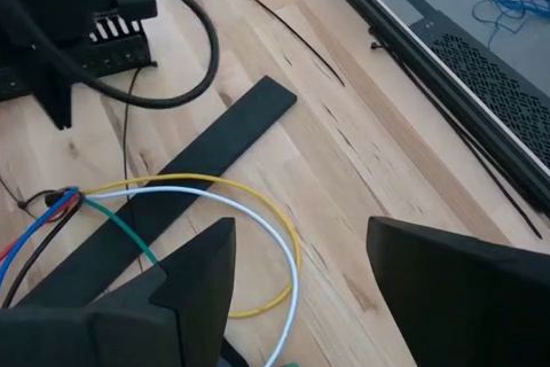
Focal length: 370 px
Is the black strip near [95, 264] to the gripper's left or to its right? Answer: left
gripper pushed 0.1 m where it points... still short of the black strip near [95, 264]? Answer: yep
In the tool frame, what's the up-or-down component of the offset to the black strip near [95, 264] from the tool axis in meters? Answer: 0.163 m down
